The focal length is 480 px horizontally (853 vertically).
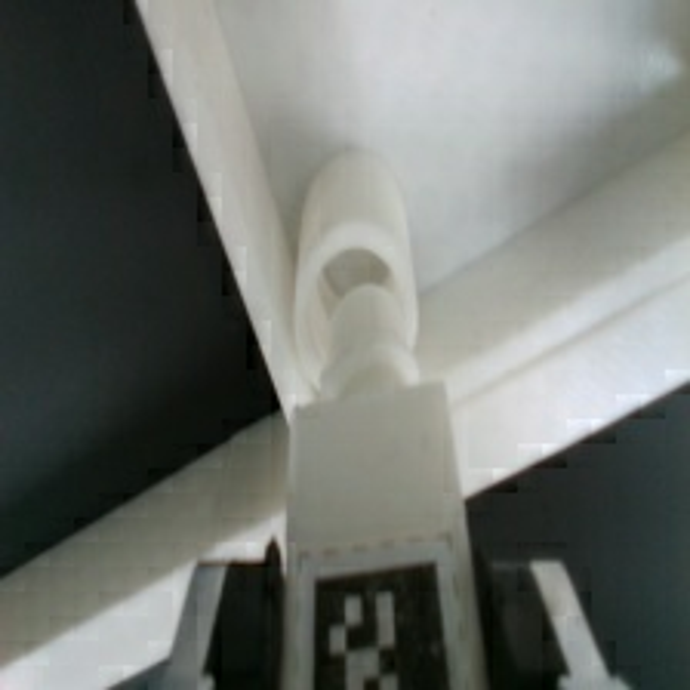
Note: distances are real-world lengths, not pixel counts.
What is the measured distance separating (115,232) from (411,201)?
9.2 centimetres

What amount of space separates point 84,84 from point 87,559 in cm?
10.1

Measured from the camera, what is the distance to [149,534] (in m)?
0.175

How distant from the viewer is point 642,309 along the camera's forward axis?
13.1cm

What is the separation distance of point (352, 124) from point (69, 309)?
0.100m

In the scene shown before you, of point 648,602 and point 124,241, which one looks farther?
point 648,602

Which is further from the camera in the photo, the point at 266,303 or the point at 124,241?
the point at 124,241

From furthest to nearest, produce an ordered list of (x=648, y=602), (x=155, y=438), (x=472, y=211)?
1. (x=648, y=602)
2. (x=155, y=438)
3. (x=472, y=211)

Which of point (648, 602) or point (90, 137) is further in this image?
point (648, 602)

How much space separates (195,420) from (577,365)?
5.01 inches

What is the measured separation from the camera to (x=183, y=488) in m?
0.179

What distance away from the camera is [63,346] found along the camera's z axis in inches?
6.55

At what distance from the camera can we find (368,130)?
5.58 inches

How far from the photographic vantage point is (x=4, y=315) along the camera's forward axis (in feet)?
0.532

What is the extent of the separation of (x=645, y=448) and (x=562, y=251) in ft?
0.248

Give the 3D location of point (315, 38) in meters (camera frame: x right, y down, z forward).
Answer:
(-0.009, -0.046, 0.133)

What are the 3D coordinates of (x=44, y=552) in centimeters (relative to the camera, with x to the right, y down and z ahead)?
(-12.3, 4.8, 19.7)

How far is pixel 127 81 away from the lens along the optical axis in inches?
5.41

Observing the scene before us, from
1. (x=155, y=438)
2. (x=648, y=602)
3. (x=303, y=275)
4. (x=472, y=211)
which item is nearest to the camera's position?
(x=303, y=275)

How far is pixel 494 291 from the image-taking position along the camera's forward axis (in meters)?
0.145

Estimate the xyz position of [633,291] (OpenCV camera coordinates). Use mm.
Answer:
(75, -7, 129)

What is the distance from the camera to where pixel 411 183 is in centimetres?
14.7

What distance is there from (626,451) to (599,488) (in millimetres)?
13
